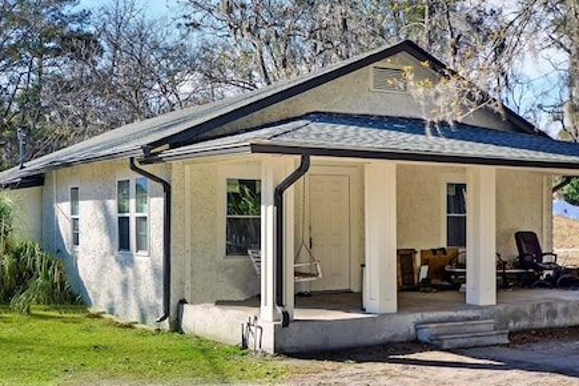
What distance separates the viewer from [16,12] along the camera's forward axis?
108 feet

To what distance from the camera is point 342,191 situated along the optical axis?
44.4ft

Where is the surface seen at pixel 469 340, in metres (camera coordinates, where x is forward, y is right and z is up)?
(10.51, 2.38, -1.95)

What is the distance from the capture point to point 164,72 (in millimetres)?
29911

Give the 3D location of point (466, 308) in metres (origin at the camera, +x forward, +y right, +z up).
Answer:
(11.26, 2.51, -1.63)

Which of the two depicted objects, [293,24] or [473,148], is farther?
[293,24]

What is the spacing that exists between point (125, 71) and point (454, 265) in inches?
759

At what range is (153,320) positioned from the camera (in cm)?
1205

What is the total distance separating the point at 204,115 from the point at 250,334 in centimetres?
456

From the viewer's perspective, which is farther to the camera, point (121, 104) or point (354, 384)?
point (121, 104)

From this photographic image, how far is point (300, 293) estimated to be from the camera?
13.0 m

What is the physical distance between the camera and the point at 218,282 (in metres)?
11.9

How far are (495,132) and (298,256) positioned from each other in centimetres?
407

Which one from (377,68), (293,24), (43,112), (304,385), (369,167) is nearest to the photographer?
(304,385)

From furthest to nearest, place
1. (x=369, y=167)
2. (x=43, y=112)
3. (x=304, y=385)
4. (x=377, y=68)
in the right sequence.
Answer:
1. (x=43, y=112)
2. (x=377, y=68)
3. (x=369, y=167)
4. (x=304, y=385)

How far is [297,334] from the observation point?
9847 millimetres

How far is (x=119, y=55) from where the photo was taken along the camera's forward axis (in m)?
30.8

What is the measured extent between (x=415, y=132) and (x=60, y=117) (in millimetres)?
22923

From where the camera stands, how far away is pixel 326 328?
1002 cm

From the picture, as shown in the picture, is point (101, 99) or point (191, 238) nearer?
point (191, 238)

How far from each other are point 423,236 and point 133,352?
21.1ft

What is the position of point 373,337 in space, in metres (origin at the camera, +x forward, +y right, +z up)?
(10.34, 1.09, -1.87)

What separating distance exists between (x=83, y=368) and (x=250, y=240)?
3845mm
